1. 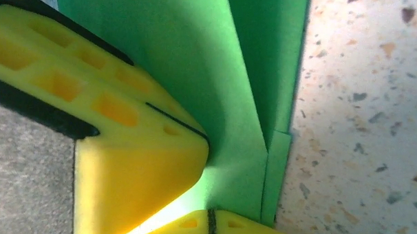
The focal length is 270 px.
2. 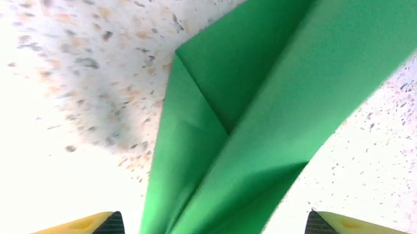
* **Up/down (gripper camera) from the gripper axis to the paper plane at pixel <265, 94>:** up
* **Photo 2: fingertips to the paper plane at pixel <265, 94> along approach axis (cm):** 4
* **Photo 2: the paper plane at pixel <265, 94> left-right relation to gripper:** right
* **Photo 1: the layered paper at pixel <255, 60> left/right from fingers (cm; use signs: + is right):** 1
